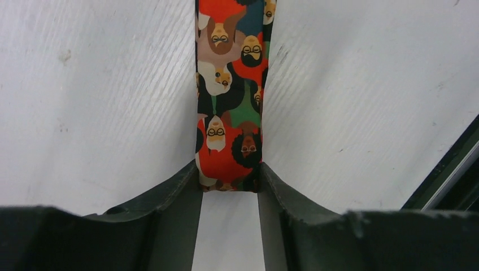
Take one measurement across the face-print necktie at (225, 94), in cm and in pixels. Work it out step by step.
Actual span ≈ 3.4 cm
Endpoints: (197, 94), (262, 96)
Span in pixels = √((262 - 197)² + (96 - 94)²) = 65 px
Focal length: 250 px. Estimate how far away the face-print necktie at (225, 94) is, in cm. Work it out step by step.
Distance from the camera = focal length · actual span / span in pixels = 250 · 3.4 / 65 = 13.1 cm
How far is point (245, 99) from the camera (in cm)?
12.9
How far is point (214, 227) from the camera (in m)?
0.17
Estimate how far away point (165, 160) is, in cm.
15.6
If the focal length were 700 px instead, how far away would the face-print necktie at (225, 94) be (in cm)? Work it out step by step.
Distance from the camera = focal length · actual span / span in pixels = 700 · 3.4 / 65 = 36.6 cm
